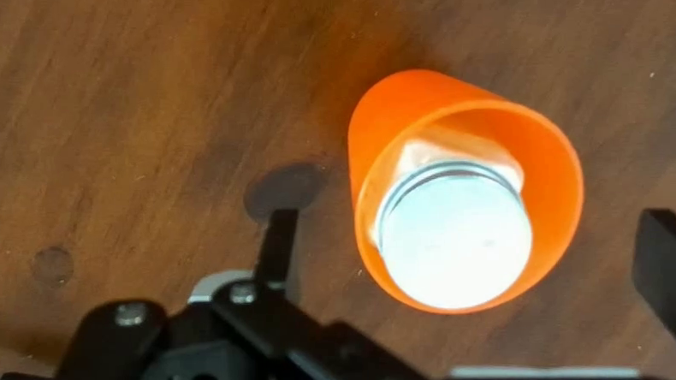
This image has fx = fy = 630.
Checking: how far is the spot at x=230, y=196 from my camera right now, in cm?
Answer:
The camera is 28.3 centimetres from the spot at x=230, y=196.
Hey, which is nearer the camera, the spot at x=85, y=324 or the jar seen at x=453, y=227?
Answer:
The spot at x=85, y=324 is closer.
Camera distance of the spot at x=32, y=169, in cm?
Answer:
Maybe 26.4 centimetres.
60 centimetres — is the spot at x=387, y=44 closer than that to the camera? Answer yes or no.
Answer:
yes
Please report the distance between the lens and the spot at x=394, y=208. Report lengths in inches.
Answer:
About 7.0 inches.
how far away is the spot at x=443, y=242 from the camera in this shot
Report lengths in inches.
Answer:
I'd estimate 7.1 inches.
